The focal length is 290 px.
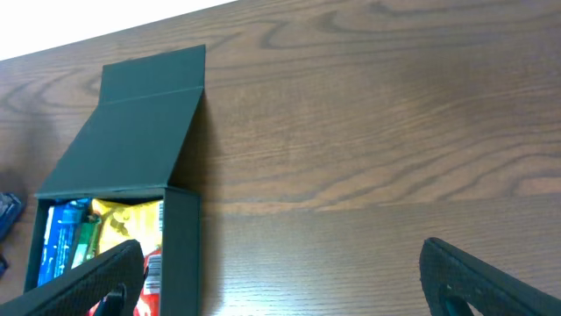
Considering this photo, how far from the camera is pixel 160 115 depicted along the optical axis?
1.373 ft

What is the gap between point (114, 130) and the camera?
1.385 ft

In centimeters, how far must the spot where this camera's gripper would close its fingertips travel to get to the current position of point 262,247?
28.3

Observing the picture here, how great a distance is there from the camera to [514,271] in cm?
29.6

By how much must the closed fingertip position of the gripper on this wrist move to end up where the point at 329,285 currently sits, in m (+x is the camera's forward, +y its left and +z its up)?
(0.241, -0.061, -0.118)

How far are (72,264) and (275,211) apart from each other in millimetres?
261

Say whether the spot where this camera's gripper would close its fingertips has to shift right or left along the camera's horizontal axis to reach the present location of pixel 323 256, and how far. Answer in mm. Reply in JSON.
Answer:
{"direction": "right", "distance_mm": 55}

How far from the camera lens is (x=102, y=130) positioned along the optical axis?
1.411 ft

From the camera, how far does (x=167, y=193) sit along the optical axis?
0.333m

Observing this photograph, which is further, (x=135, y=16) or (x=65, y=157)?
(x=135, y=16)

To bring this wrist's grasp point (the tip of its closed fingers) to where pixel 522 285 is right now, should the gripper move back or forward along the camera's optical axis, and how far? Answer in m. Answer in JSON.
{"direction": "back", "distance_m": 0.032}

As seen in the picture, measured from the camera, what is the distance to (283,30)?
0.434 meters

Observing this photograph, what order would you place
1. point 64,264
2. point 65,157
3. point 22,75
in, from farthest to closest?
point 22,75 > point 65,157 > point 64,264

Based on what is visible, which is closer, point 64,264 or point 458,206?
point 458,206

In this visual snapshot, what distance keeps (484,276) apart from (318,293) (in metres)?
0.301

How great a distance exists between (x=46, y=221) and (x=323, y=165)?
36.9 cm

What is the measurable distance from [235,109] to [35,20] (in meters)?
0.424

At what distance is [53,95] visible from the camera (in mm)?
523

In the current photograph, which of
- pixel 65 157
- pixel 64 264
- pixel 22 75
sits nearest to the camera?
pixel 64 264

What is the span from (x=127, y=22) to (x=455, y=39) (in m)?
0.533

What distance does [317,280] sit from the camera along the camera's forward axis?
340 mm

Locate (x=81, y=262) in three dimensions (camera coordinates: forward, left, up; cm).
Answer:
(34.9, 24.3, -13.1)

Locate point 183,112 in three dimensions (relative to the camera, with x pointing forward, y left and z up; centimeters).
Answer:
(40.8, 13.5, 6.3)

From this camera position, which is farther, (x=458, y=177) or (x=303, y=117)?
(x=303, y=117)

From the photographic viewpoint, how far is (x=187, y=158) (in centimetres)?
42.2

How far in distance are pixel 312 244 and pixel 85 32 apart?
566 mm

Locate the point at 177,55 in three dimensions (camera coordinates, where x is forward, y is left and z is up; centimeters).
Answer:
(47.1, 16.7, 16.7)
